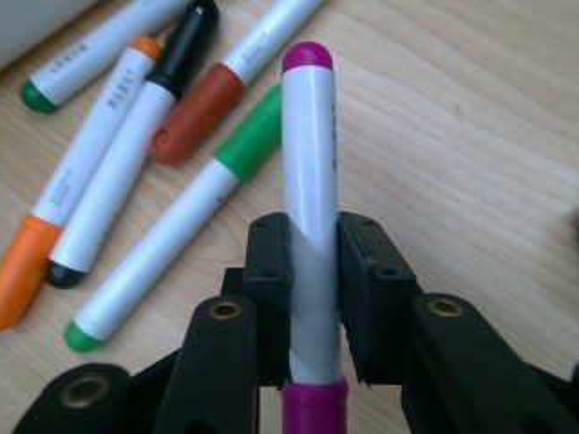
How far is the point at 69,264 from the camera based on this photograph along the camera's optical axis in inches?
5.74

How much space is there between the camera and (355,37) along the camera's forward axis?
0.175m

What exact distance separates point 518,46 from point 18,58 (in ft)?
0.739

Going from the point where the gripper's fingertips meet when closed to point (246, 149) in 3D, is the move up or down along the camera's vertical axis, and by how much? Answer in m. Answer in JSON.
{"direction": "up", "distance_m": 0.033}

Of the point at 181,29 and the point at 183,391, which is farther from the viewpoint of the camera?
the point at 181,29

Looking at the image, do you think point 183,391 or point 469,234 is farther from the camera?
point 469,234

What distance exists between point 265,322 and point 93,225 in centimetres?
10.5

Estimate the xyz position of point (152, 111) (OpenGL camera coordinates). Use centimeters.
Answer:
(-5.5, 4.3, -15.8)

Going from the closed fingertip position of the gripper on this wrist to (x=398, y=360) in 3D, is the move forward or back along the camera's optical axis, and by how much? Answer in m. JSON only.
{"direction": "back", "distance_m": 0.036}

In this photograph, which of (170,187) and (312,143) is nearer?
(312,143)

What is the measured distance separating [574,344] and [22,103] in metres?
0.248

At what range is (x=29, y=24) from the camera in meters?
0.161

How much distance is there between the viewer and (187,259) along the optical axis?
157 millimetres

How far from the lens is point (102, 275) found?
158 millimetres

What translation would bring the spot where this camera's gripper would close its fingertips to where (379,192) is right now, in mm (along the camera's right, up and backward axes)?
(30, 16, -47)

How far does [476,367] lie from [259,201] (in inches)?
4.54

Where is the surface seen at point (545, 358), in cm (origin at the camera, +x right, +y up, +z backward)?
(9.2, -5.1, -14.4)

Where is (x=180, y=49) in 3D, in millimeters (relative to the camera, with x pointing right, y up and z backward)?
(-46, 70, -162)

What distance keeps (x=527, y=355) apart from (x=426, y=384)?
10.2cm

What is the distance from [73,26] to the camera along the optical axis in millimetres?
182

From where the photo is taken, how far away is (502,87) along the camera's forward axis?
16.6cm

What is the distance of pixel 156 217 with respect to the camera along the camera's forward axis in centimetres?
16.2

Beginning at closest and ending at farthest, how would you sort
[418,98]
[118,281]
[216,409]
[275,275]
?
[216,409] < [275,275] < [118,281] < [418,98]

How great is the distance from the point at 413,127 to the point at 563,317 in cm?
9.1

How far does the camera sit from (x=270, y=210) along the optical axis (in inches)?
6.31

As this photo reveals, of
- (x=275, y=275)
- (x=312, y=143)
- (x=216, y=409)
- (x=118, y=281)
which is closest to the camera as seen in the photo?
(x=216, y=409)

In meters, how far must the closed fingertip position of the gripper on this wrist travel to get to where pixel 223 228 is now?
0.057
